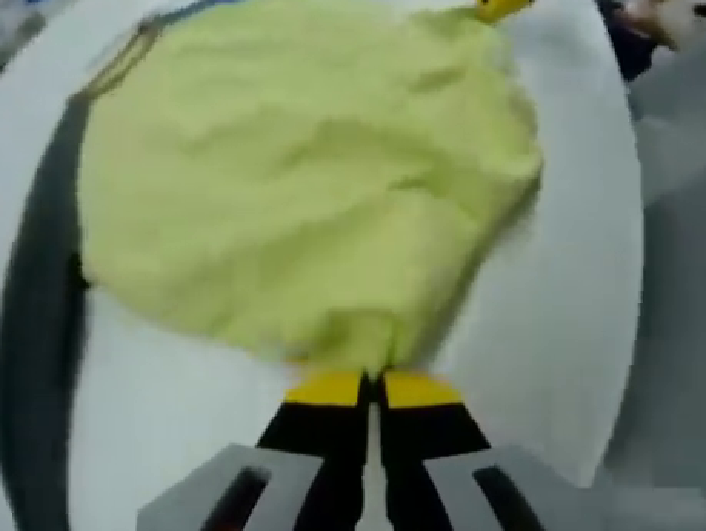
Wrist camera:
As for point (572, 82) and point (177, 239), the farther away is point (572, 82).
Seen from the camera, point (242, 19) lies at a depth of 22 centimeters.
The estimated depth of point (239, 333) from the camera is 14 centimeters.
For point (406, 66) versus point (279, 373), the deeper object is point (406, 66).
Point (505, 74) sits 19 centimeters from the camera.
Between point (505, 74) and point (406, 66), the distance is 8 centimeters.
